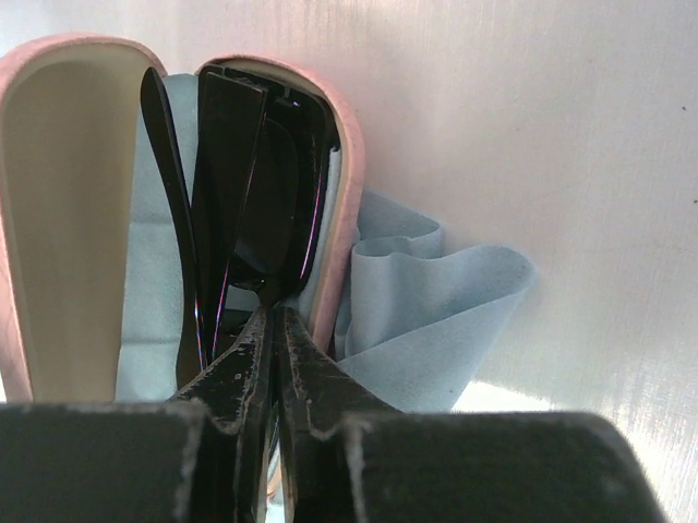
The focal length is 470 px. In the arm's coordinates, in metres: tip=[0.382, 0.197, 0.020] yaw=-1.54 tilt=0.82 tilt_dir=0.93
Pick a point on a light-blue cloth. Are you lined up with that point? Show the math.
Light-blue cloth: pixel (428, 304)
Where the gripper would land if it went straight down: (301, 299)
Error right in the image ≈ 0.047 m
Error up in the image ≈ 0.019 m
Image right, in the arm's axes = (cos(yaw), sin(yaw)) = (cos(-1.54), sin(-1.54)) = (0.031, -1.000)
Image up, in the arm's axes = (-sin(yaw), cos(yaw)) = (1.000, 0.031)
Move = error right × image right + error up × image up = 0.047 × (0.031, -1.000) + 0.019 × (1.000, 0.031) = (0.020, -0.046) m
Goal = tip + move = (0.382, 0.197) + (0.020, -0.046) = (0.402, 0.151) m
Length of the move = √(0.020² + (-0.046)²) = 0.050 m
Lined up (within 0.02 m)? 0.050 ≥ 0.02, so no
